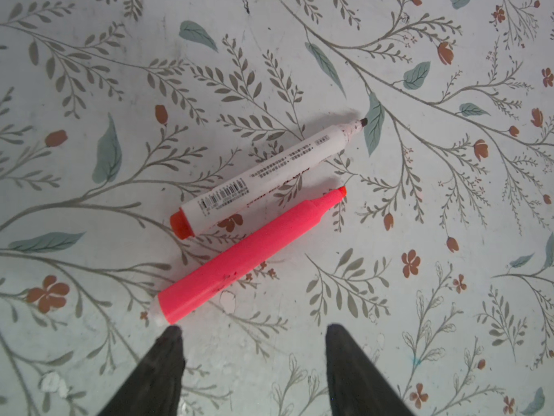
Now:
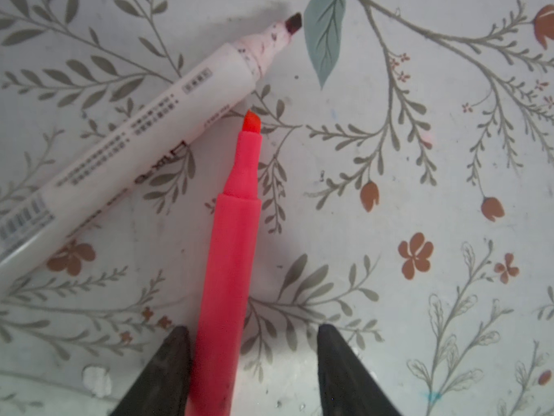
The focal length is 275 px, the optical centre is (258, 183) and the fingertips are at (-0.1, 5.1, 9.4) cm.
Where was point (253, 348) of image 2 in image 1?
[317, 301]
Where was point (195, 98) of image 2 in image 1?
[319, 148]
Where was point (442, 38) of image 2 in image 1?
[429, 144]
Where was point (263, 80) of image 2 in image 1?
[345, 146]
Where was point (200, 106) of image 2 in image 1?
[320, 153]
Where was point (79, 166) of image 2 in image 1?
[263, 169]
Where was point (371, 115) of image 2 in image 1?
[392, 177]
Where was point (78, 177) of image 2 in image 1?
[263, 174]
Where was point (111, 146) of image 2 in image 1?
[279, 162]
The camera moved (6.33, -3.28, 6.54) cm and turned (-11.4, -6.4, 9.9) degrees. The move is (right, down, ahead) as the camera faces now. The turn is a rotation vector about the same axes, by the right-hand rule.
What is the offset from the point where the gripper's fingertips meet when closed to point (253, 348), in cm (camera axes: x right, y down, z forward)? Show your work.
In image 1: (317, 301)
Lens distortion: small
Corrected for the turn = (317, 301) rotated by (11.4, 6.4, -9.9) degrees = (360, 230)
Disparity in y = 230 - 348 = -118 px
Pixels from centre = 230 - 183 = 47 px
Depth = (focal length * move down - pixels from centre * move ahead) / disparity = (275 * (-3.28) - 47 * 6.54) / (-118) = (-902 - 307.38) / (-118) = -1209.38 / (-118) = 10.2 cm
Right of the camera: about -0.2 cm
Down from the camera: about 5.7 cm
From the fingertips = (right, down, depth) - fingertips = (-0.2, 5.7, 10.2) - (-0.1, 5.1, 9.4) = (-0.1, 0.6, 0.8) cm
Is that point where the fingertips would close? maybe
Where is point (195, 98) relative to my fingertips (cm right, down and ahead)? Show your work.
In image 1: (319, 148)
Lens distortion: small
Corrected for the turn = (319, 148) rotated by (11.4, 6.4, -9.9) degrees = (344, 74)
Disparity in x = 344 - 195 = 149 px
Pixels from centre = 344 - 258 = 86 px
Depth = (focal length * move right - pixels from centre * move ahead) / disparity = (275 * 6.33 - 86 * 6.54) / 149 = (1740.75 - 562.44) / 149 = 1178.31 / 149 = 7.9 cm
Right of the camera = (x - centre x) * depth / focal length = (195 - 258) * 7.9 / 275 = -1.8 cm
Down from the camera = (y - centre y) * depth / focal length = (98 - 183) * 7.9 / 275 = -2.4 cm
From the fingertips = (right, down, depth) - fingertips = (-1.8, -2.4, 7.9) - (-0.1, 5.1, 9.4) = (-1.7, -7.5, -1.5) cm
Is that point where the fingertips would close? no
